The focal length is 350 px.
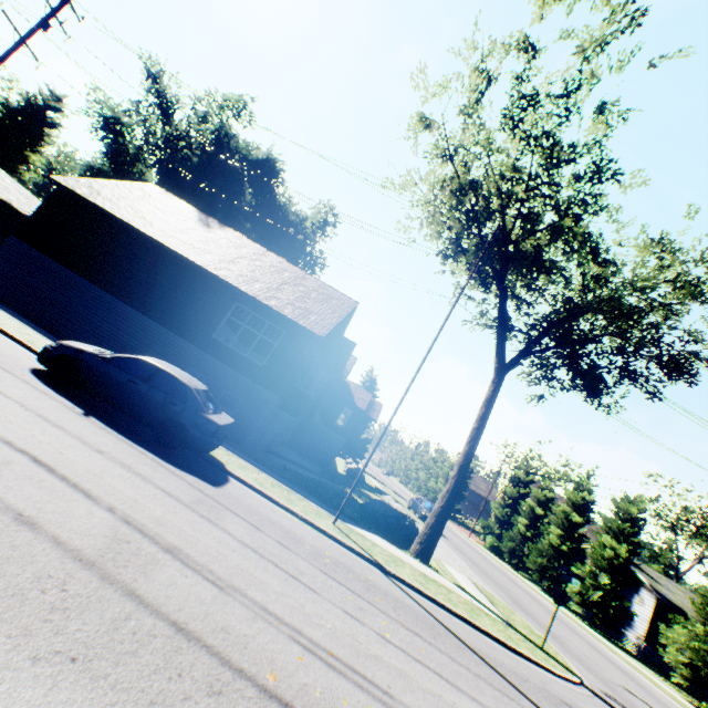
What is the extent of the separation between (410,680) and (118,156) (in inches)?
1910

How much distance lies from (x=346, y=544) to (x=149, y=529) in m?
5.96

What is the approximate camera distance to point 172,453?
8594mm

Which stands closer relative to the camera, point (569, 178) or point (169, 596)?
point (169, 596)

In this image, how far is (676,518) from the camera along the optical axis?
43.7 metres

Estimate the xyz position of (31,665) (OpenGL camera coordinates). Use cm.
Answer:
(-221, -214, -243)

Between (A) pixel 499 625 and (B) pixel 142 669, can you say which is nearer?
(B) pixel 142 669

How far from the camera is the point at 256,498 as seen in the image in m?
9.05

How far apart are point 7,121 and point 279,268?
197 ft

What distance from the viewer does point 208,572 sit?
468 centimetres

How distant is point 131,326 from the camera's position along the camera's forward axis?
1683cm

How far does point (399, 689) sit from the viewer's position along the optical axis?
4.65 metres

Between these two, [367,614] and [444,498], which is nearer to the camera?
[367,614]

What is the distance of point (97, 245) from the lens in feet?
57.7

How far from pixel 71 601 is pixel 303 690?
7.92 feet

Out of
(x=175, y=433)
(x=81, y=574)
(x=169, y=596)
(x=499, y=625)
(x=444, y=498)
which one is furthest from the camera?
(x=444, y=498)

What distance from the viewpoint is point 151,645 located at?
3119 millimetres

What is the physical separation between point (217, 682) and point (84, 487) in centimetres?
324

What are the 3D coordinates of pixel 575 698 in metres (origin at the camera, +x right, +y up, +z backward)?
(5.30, -8.23, -8.45)

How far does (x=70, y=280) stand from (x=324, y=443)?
2481 centimetres

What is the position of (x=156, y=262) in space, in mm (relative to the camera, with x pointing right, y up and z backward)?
(-9805, 4532, -17578)

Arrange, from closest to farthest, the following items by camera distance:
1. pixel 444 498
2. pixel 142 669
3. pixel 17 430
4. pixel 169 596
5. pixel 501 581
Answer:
pixel 142 669
pixel 169 596
pixel 17 430
pixel 444 498
pixel 501 581

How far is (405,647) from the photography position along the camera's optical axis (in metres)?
5.89
